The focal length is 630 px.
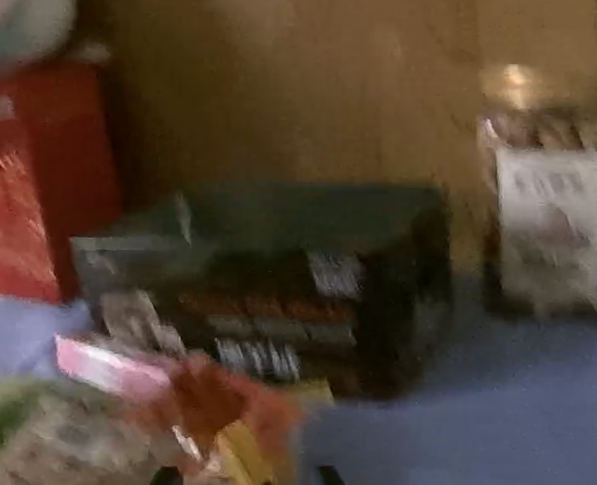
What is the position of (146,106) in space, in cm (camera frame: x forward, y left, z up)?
(55.7, 13.6, 12.6)

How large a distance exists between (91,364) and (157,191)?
0.26m

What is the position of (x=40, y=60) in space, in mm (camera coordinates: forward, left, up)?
(495, 215, 161)

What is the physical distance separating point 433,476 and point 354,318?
0.08 metres

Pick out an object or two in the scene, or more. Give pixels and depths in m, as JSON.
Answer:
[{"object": "gold-lidded plastic jar", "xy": [553, 201], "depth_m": 0.346}, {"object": "blue cloth-covered table", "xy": [513, 431], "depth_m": 0.268}, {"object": "dark cardboard box", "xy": [284, 286], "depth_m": 0.307}]

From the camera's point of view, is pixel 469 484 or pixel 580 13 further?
pixel 580 13

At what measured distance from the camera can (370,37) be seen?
1.499 ft

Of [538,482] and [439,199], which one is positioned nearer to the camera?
[538,482]

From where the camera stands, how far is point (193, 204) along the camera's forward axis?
1.524ft

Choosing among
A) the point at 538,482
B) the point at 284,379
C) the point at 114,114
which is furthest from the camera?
the point at 114,114

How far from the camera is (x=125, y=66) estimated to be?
0.55m

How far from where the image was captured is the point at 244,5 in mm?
485

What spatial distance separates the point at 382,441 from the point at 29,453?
0.516 feet

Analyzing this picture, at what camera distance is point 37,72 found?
1.592 ft

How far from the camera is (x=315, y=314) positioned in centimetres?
30.3

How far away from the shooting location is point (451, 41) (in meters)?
0.43

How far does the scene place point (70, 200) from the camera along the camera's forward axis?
510mm

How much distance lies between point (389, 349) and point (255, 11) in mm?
310
